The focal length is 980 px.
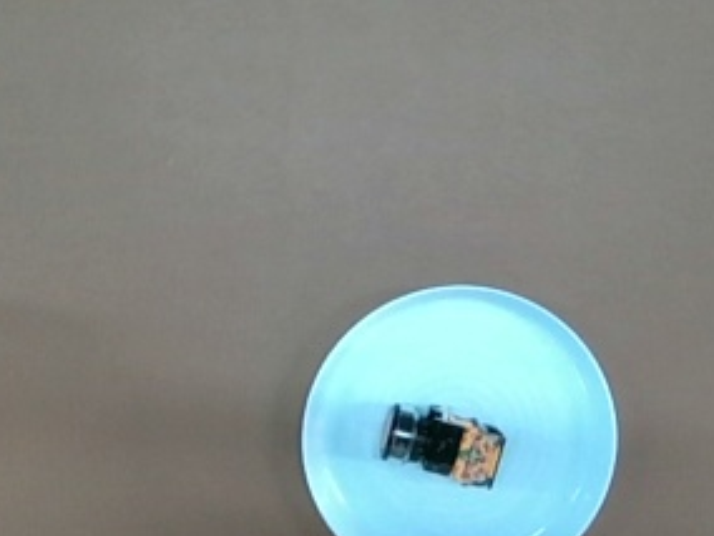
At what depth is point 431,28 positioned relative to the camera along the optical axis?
0.57 meters

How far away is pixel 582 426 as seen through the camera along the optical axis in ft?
1.88

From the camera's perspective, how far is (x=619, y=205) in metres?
0.58

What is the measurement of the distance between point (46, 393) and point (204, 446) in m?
0.10

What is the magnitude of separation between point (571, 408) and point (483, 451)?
6.4 cm

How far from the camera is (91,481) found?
0.59 m

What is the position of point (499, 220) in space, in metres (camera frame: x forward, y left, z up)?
(0.578, -0.083, 0.027)

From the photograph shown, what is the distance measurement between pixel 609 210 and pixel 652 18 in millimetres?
110

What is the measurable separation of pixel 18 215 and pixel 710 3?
0.42m

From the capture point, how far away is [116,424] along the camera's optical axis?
58.6 cm

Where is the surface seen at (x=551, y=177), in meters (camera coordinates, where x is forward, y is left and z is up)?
(0.577, -0.113, 0.052)

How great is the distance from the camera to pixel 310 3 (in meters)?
0.57

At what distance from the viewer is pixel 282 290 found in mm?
581

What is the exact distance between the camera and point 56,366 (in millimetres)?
584

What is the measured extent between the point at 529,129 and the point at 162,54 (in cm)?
21.7

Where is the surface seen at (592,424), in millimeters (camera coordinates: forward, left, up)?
(569, -138, -92)

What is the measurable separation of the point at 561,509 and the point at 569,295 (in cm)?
12.8

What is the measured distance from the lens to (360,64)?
0.57 metres
